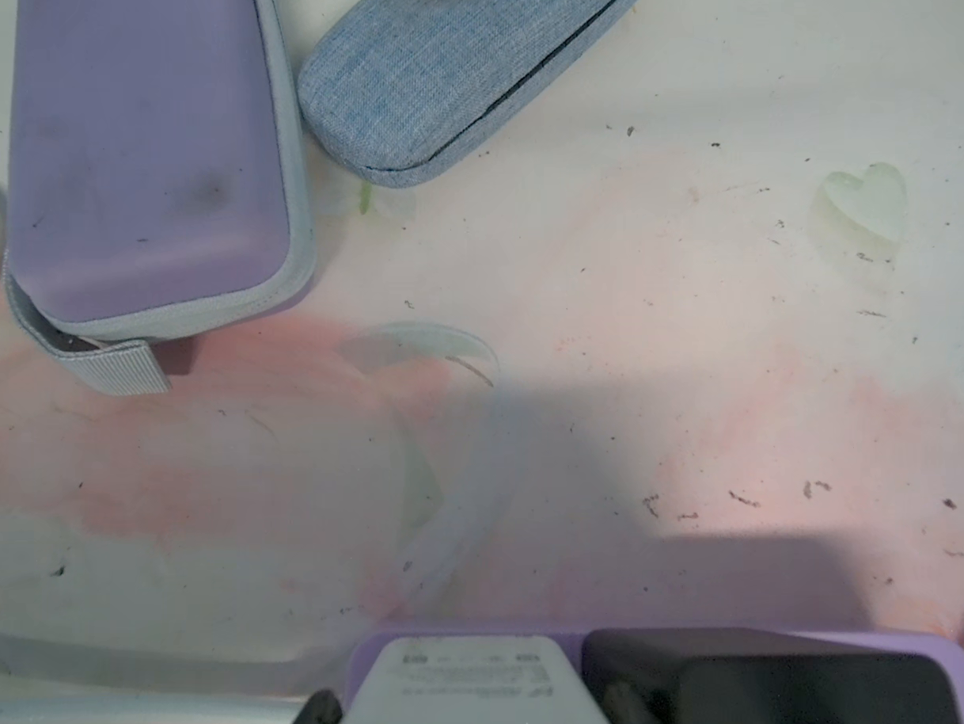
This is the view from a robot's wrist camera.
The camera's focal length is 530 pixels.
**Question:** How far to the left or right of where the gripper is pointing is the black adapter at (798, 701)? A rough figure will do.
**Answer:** right 5 centimetres

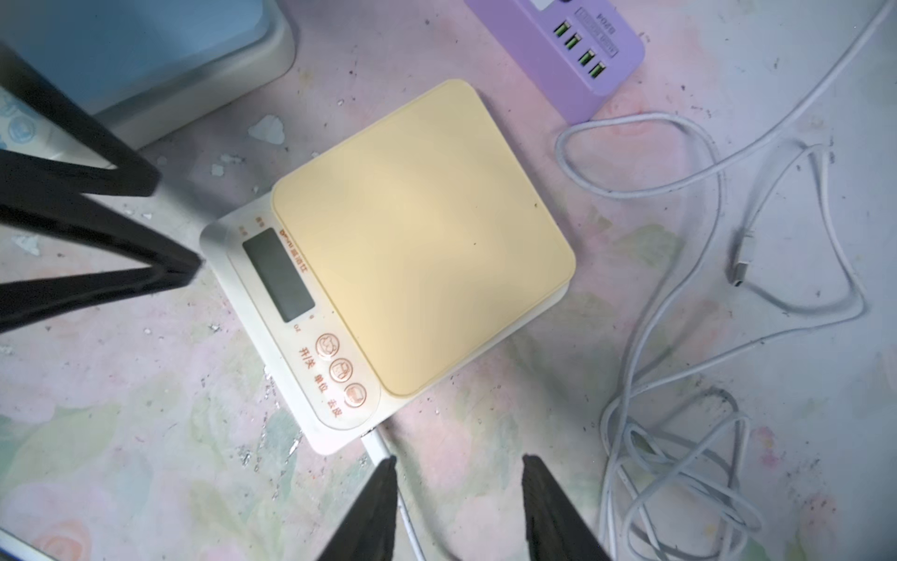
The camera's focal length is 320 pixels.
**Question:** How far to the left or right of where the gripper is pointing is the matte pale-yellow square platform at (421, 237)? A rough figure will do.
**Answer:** left 2 centimetres

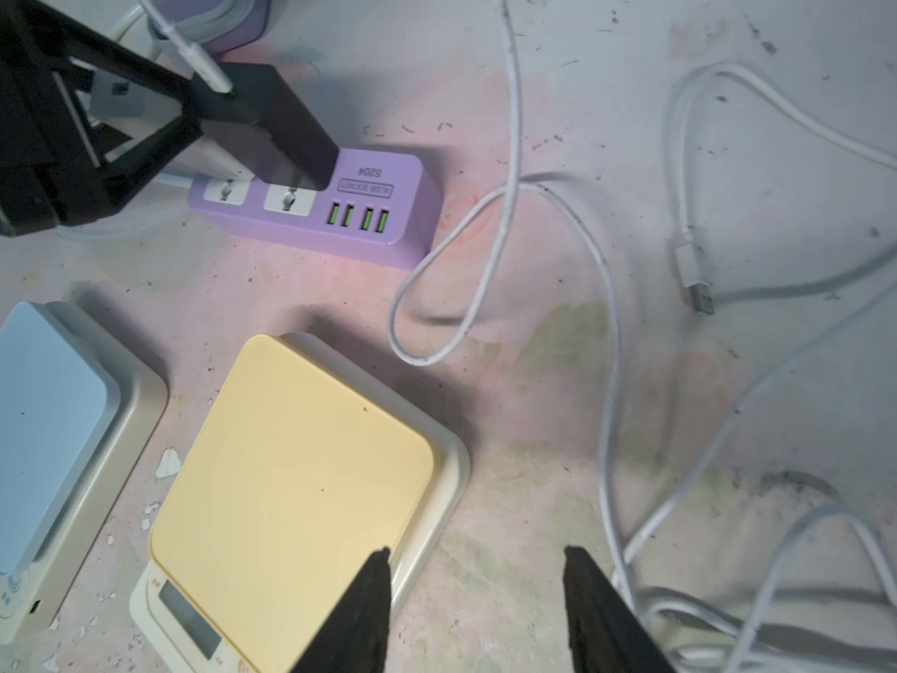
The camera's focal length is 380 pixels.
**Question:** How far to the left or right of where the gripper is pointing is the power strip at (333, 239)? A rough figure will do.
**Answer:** left 8 centimetres

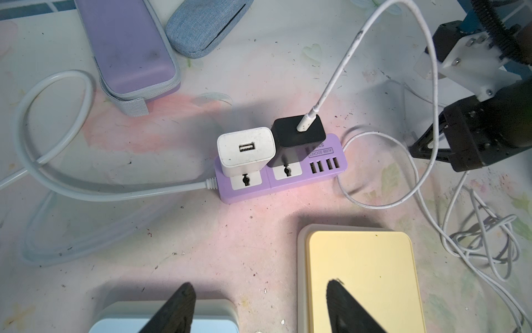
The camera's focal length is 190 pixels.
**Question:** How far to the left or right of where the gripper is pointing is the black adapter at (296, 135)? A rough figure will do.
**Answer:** right 3 centimetres

